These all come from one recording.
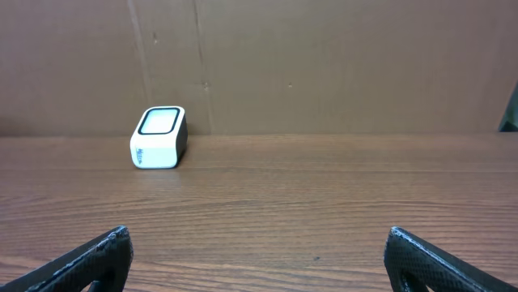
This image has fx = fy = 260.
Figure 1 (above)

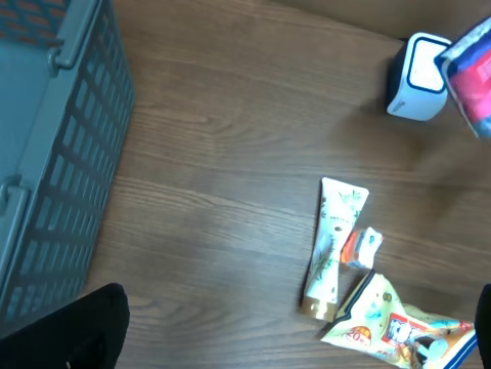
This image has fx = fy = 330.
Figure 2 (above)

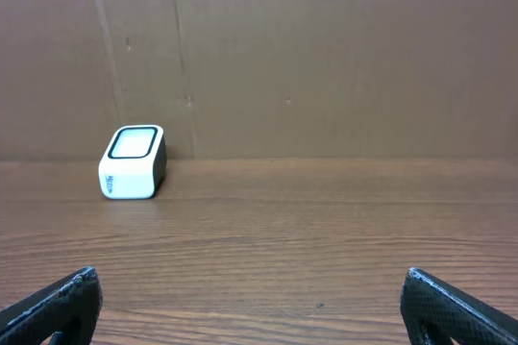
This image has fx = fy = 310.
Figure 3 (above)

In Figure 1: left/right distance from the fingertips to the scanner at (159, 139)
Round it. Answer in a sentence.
That's 19 centimeters to the left.
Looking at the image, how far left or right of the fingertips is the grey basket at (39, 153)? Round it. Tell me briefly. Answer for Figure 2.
Looks like 18 centimeters to the left.
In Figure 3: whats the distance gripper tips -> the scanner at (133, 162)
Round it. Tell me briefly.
About 45 centimeters straight-line.
